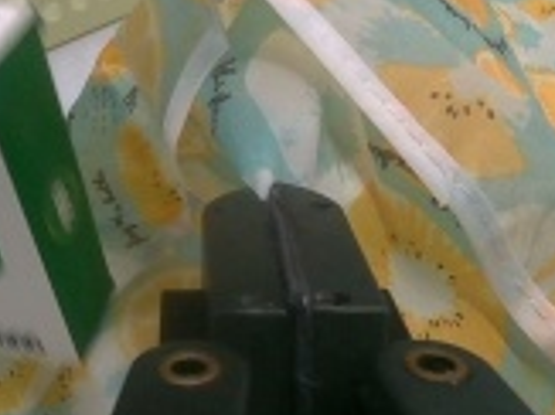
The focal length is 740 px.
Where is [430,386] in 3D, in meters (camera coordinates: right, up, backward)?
(0.014, -0.017, -0.071)

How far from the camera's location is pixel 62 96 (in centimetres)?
34.8

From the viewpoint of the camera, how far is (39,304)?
0.608ft

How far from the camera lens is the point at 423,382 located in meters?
0.071

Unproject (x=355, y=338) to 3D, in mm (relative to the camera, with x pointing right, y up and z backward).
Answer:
(8, -14, -81)

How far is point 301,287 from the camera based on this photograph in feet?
0.277

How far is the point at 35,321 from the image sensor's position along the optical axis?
0.625 feet

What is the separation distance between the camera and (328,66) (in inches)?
5.88

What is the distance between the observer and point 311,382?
81 millimetres

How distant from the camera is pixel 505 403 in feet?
0.226

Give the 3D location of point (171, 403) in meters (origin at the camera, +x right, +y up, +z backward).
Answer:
(-0.010, -0.018, -0.066)

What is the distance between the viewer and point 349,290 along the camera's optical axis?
84mm
